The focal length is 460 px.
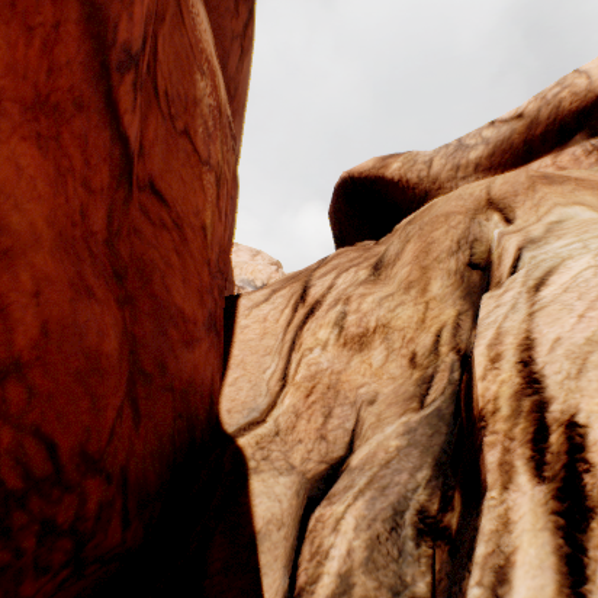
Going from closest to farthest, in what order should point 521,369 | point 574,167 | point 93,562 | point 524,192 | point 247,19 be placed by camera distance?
1. point 521,369
2. point 93,562
3. point 524,192
4. point 574,167
5. point 247,19

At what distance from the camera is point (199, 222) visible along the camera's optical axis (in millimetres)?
5353

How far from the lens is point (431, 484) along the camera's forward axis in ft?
13.8

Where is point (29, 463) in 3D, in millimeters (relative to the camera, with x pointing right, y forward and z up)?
(-1707, 3150, -1057)

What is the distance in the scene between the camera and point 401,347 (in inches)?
227

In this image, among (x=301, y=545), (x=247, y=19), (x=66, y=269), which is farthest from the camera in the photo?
(x=247, y=19)

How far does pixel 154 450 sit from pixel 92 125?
3003 millimetres

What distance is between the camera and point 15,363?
282 cm

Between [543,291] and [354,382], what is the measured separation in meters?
2.74

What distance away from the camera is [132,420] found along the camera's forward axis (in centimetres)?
424

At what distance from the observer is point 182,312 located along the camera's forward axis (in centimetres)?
472

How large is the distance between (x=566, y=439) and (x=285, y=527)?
10.2 feet

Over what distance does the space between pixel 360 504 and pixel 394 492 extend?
1.06 feet

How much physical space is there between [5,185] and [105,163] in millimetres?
860

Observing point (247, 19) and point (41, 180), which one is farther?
point (247, 19)

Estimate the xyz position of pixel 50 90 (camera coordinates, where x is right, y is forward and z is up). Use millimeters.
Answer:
(-1202, 2391, 1016)

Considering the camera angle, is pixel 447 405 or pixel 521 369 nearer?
pixel 521 369

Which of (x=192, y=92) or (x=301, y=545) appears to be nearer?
(x=301, y=545)

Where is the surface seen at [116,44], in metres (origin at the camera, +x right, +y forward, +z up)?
(-0.99, 2.67, 1.40)

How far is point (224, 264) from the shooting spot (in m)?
6.95

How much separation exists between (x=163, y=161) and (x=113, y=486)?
9.70ft

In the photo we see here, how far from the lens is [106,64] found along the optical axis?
105 inches

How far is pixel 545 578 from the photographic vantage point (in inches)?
89.8
